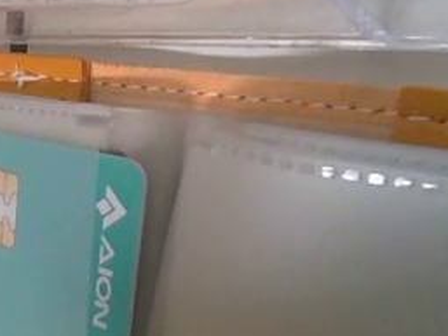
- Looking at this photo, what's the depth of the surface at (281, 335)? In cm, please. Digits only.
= 7.6
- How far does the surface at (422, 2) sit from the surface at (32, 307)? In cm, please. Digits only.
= 6.2
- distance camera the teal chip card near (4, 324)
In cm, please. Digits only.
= 9.7
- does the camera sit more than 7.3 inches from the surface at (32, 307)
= No
